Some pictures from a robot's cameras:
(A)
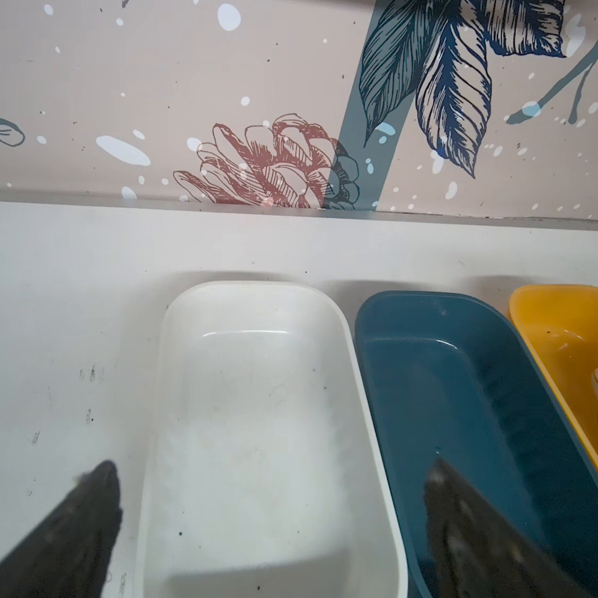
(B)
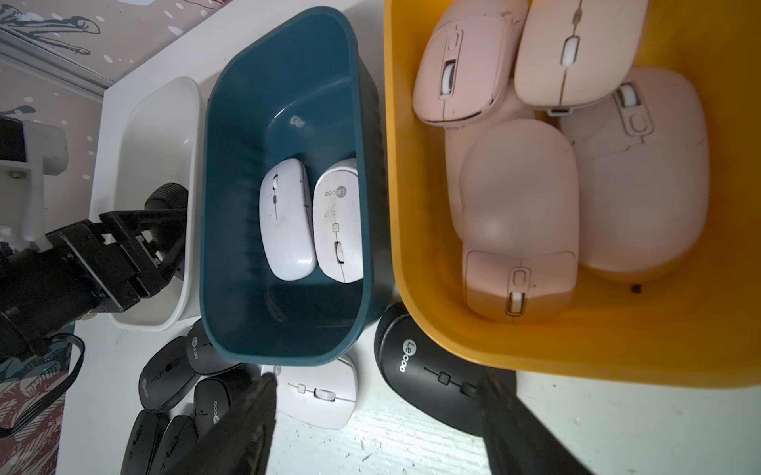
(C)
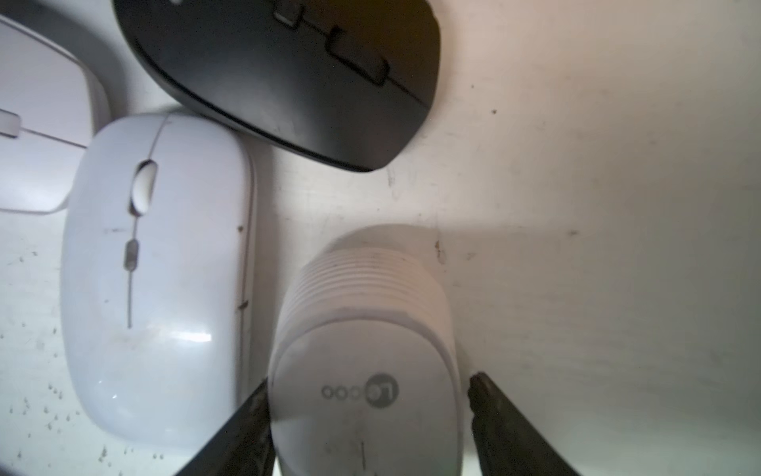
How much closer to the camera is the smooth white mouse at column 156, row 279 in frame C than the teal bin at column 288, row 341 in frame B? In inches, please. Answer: 5.3
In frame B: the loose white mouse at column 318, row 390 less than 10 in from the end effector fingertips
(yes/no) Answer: yes
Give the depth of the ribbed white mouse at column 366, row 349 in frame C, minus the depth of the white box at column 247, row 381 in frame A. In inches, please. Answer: -10.6
